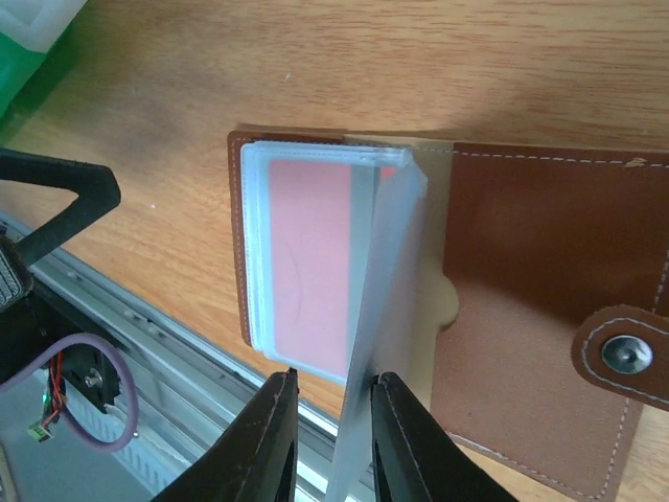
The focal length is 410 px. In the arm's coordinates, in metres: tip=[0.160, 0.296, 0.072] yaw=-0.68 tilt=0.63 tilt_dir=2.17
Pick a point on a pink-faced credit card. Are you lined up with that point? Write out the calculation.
Pink-faced credit card: at (308, 261)
Where the gripper would land, going straight down: (429, 311)
Error right in the image ≈ -0.049 m
Error up in the image ≈ 0.009 m
Image right, in the arm's axes = (cos(yaw), sin(yaw)) = (cos(-0.68), sin(-0.68)) = (0.778, -0.629)
Image up, in the arm's axes = (-sin(yaw), cos(yaw)) = (0.629, 0.778)
Move = error right × image right + error up × image up = -0.049 × (0.778, -0.629) + 0.009 × (0.629, 0.778) = (-0.032, 0.038) m
Goal = tip + move = (0.160, 0.296) + (-0.032, 0.038) = (0.128, 0.334) m
Distance to move = √((-0.032)² + 0.038²) = 0.050 m
Lined up (within 0.02 m)? 0.050 ≥ 0.02, so no
